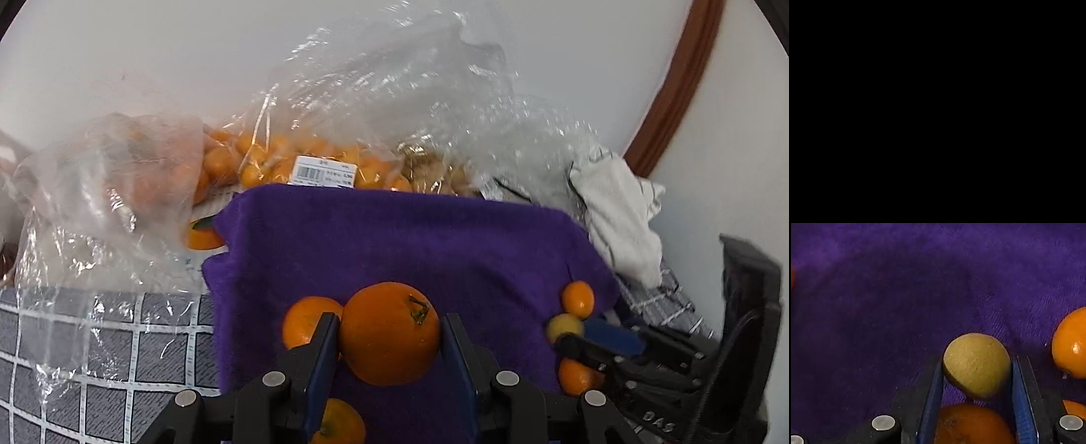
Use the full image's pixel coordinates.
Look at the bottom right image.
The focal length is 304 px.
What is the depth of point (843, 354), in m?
0.164
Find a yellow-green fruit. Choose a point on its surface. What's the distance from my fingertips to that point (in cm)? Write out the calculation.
Where the fingertips would meet: pixel (979, 371), depth ≈ 12.9 cm
Yellow-green fruit: pixel (977, 364), depth ≈ 10.9 cm
Ahead = object depth - fingertip depth = 10.9 - 12.9 = -2.0 cm
Right of the fingertips ≈ -0.1 cm
Down from the fingertips ≈ -0.8 cm
Distance = √(ahead² + right² + down²) = √((-2.0)² + (-0.1)² + (-0.8)²) = 2.2 cm
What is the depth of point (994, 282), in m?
0.190
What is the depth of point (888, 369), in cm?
15.6
